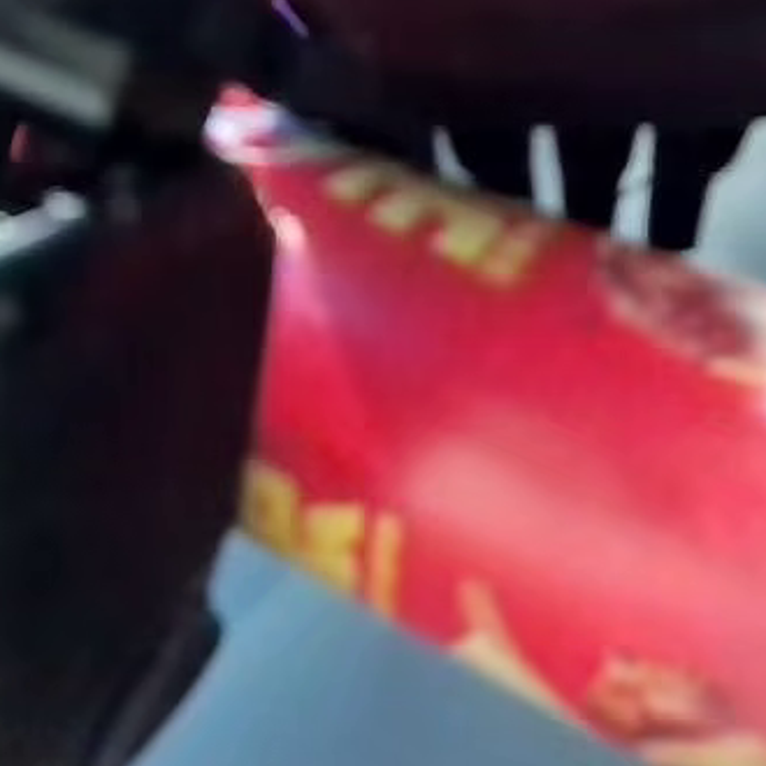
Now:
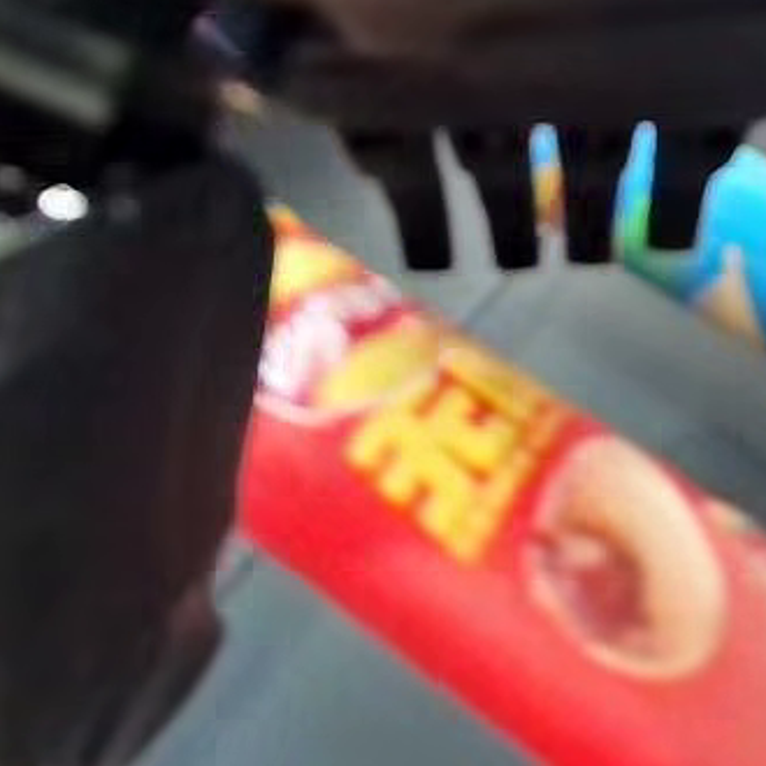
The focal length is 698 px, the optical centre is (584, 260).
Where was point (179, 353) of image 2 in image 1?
on the gripper
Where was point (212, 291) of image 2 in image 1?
on the gripper
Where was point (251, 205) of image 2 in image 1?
on the gripper
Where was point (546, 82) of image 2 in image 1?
on the gripper
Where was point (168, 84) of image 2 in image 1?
on the gripper
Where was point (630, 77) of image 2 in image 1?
on the gripper
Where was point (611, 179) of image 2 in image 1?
moved
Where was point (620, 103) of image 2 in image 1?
on the gripper
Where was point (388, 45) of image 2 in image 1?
on the gripper
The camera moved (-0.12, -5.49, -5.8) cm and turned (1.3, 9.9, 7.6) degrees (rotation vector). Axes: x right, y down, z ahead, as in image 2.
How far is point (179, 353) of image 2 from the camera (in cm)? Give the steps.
Same point in image 1: it moves with the camera, so can't triangulate
Estimated depth ≈ 6.4 cm
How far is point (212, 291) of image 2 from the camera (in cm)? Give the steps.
Same point in image 1: it moves with the camera, so can't triangulate
Estimated depth ≈ 6.6 cm
